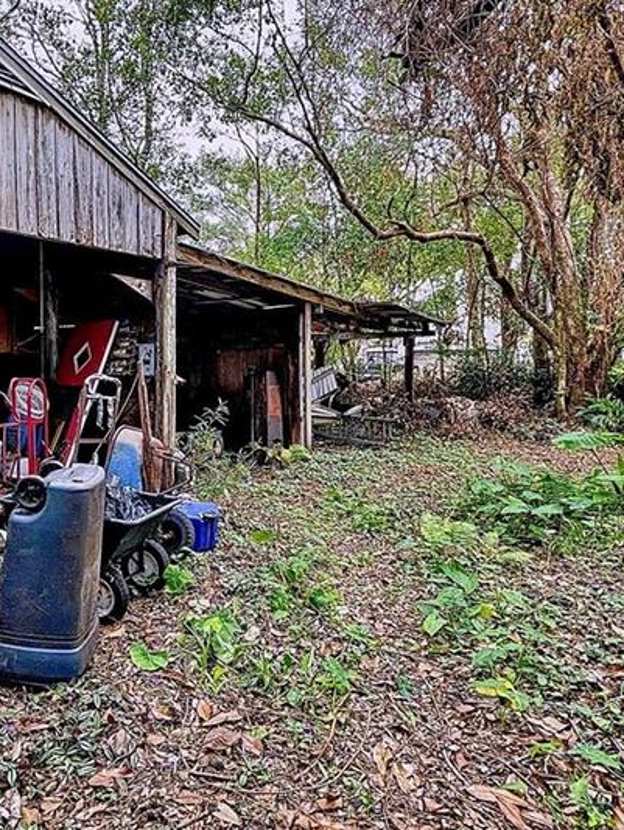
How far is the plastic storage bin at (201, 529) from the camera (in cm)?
461.7
